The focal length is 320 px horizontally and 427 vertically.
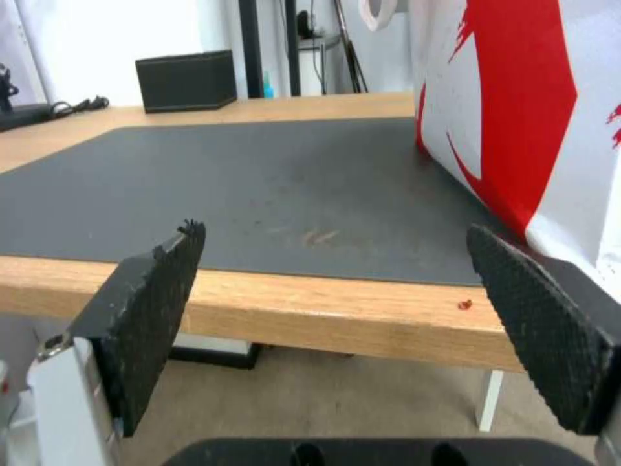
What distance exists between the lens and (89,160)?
0.49 m

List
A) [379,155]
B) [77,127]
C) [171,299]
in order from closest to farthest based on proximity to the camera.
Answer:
[171,299], [379,155], [77,127]

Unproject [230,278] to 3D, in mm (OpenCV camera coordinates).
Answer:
(-58, 25, 223)

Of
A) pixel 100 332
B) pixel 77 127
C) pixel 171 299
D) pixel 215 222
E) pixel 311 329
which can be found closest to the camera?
pixel 100 332

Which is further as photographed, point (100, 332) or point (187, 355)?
point (187, 355)

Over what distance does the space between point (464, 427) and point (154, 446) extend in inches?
40.28

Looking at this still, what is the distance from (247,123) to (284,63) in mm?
1046

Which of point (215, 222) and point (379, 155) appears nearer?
point (215, 222)

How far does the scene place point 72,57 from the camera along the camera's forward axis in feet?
2.98

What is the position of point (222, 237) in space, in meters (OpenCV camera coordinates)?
(-0.077, 0.003, 0.269)

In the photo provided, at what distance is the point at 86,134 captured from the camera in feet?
2.19

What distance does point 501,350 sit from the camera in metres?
0.17

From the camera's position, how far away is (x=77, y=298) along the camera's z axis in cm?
24.3

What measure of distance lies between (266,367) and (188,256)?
1.20m

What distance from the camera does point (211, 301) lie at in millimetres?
208

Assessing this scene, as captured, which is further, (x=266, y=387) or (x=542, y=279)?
(x=266, y=387)

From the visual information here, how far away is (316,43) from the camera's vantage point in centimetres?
189.1

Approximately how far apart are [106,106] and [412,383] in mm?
1222

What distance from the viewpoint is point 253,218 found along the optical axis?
292mm

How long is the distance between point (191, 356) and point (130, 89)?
795mm

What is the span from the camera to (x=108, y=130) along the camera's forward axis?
2.238 feet

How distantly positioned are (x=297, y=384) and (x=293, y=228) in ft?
3.30

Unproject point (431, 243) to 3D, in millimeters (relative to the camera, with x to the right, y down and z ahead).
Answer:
(90, 6, 234)
